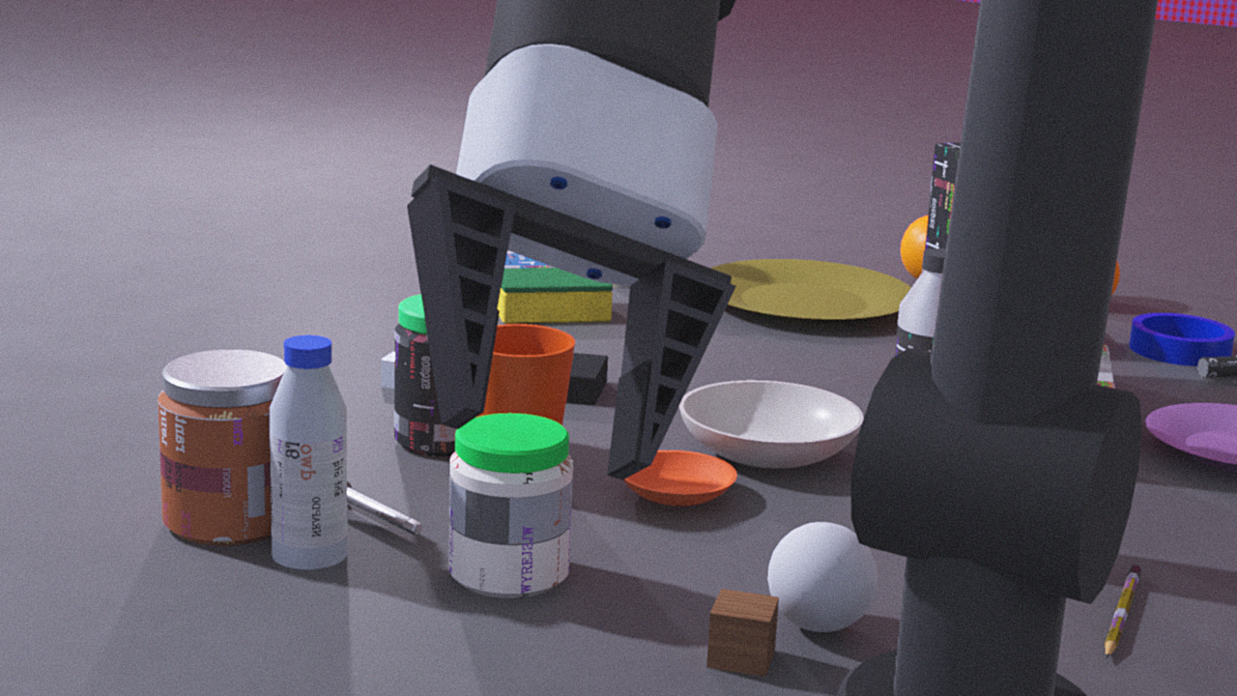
Operator: please estimate depth for the bottle seen at x=308, y=459
Use feet. Digits only.
Robot: 3.7
Operator: From where this photo was taken, how far away is the jar seen at x=510, y=506 (feet)? Digits only.
Robot: 3.6
Operator: What depth would a depth sensor at the camera report for the point at x=817, y=94 (feet)? Digits only.
Robot: 10.0
Operator: Compare the ball seen at x=822, y=577 with the point at x=715, y=100: which one is closer to the camera?
Robot: ball seen at x=822, y=577
